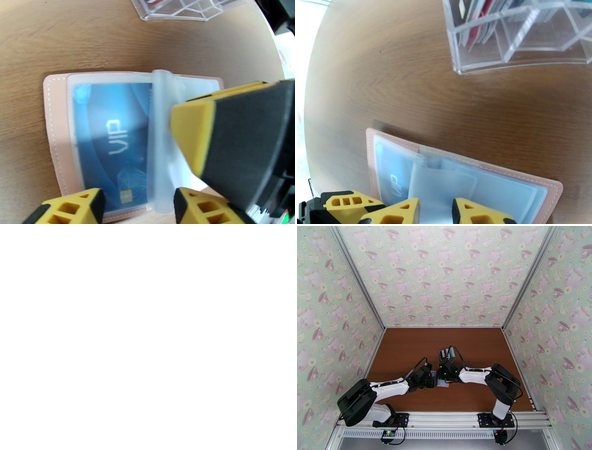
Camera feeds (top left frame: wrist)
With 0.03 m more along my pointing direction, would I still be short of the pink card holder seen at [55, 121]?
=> No
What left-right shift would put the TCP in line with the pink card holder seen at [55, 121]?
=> About 5.3 cm to the left, I think.
